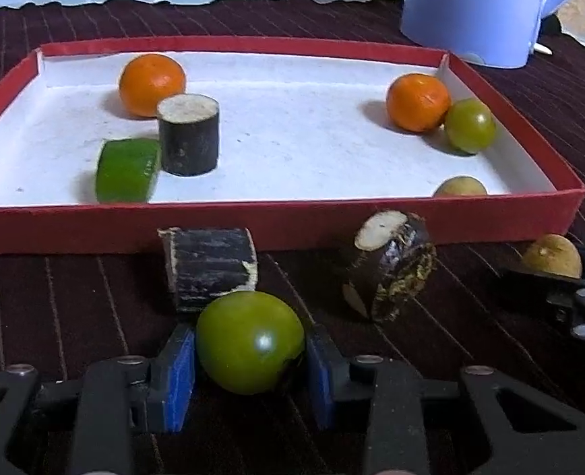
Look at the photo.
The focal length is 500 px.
Question: Camera-to-green fruit at (249,341) range (millimeters)? Leave out the unit.
Answer: 136

Question: Camera-to-spot at pixel (455,258) range (millimeters)? Leave out the unit.
Answer: 232

Question: Camera-to-spot at pixel (384,250) range (millimeters)? Leave out the unit.
Answer: 184

Question: Camera-to-spot at pixel (211,469) range (millimeters)? Leave out the unit.
Answer: 145

